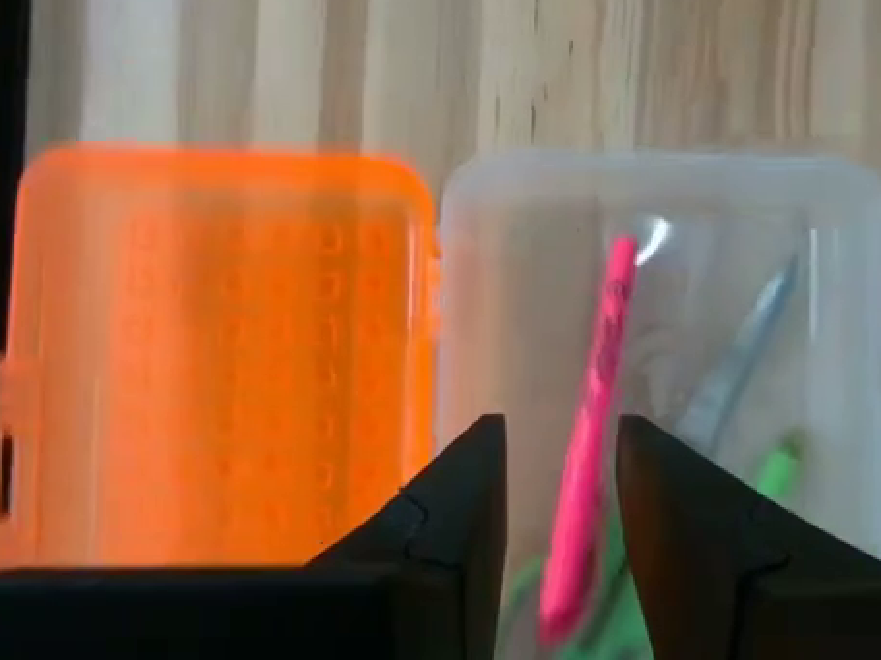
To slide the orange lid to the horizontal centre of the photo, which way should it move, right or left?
right
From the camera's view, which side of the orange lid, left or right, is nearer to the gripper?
right
